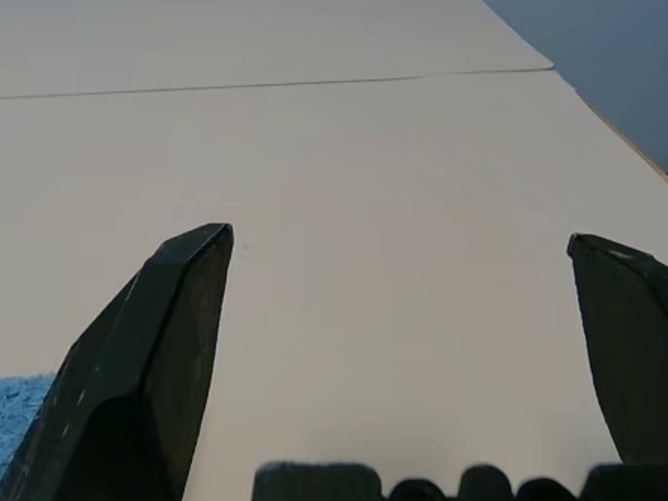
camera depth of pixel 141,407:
0.076 meters
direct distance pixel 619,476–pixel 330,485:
0.031 meters
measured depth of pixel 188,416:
0.094 meters
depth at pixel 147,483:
0.083 meters
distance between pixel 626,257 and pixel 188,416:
0.079 meters
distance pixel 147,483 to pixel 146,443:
0.007 meters
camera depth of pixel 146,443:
0.080 meters
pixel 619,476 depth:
0.064 meters
